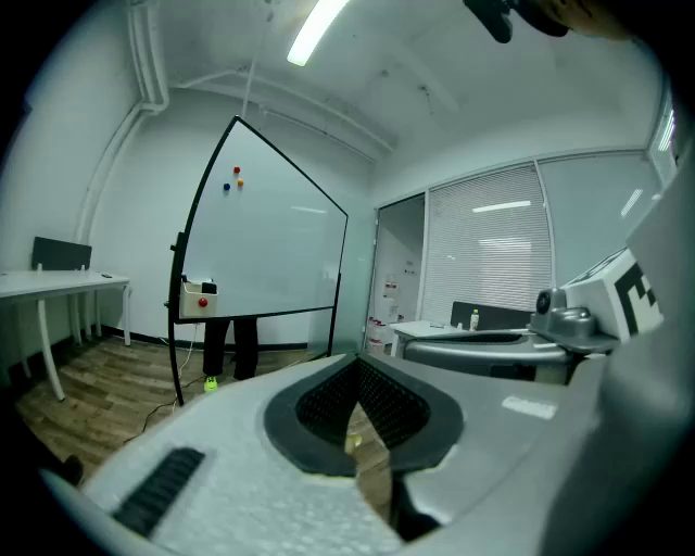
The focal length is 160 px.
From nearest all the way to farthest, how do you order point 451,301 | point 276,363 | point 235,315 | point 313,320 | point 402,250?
point 235,315, point 451,301, point 276,363, point 313,320, point 402,250

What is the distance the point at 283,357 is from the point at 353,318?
1.088 metres

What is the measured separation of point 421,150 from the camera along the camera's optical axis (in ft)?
6.564

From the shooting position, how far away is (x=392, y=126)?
217.0 centimetres

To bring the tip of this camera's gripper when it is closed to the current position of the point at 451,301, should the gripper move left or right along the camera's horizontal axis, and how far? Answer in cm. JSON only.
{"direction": "right", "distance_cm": 102.0}

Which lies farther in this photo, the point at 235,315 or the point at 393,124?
the point at 393,124

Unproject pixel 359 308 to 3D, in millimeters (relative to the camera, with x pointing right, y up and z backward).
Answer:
(129, -512, -2439)

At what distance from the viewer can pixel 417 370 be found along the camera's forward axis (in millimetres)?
78

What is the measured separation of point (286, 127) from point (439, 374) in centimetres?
305.0

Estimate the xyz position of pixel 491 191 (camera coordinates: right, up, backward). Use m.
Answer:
(1.430, 0.856, -1.266)

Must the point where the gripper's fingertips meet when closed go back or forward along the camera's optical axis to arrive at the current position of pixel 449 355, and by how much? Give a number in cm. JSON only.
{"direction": "back", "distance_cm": 2.3}

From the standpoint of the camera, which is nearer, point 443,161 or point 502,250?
point 502,250

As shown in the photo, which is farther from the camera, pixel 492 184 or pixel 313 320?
pixel 313 320

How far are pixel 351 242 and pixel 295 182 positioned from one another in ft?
4.905

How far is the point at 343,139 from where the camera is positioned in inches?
92.11

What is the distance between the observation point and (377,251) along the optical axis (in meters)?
2.656

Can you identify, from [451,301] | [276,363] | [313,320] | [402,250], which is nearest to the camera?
[451,301]

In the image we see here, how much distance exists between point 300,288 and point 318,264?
9.91 inches

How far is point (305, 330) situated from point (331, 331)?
2.982 ft

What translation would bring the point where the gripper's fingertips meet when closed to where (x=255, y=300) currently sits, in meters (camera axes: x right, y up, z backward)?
(-0.487, -0.073, -0.638)

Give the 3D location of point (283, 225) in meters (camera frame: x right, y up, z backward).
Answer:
(-0.381, 0.282, -0.867)

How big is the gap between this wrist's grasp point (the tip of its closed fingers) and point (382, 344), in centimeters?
261.1

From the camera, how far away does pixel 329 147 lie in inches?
90.46

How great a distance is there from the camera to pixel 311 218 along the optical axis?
3.531ft

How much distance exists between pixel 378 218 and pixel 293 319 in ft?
6.764

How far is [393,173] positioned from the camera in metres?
2.416

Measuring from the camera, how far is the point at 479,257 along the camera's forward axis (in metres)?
1.358
